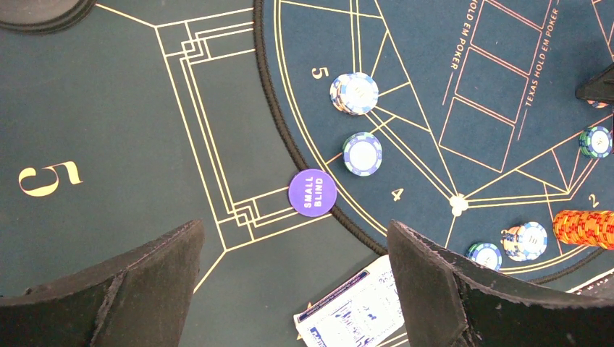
The camera's distance to the point at (49, 211) comes out to 26.2 centimeters.
The camera sees the point at (272, 78) at a depth of 30.3 centimeters.
The camera's distance to the blue-backed cards at (358, 311) comes out to 30.1 centimeters.
The camera is separated from the purple SMALL BLIND chip at (313, 192) by 30.5 centimeters.
The camera sees the point at (289, 332) at a depth of 30.6 centimeters.
The blue-backed cards at (358, 311) and the purple SMALL BLIND chip at (313, 192) sit about 12.4 centimeters from each other.
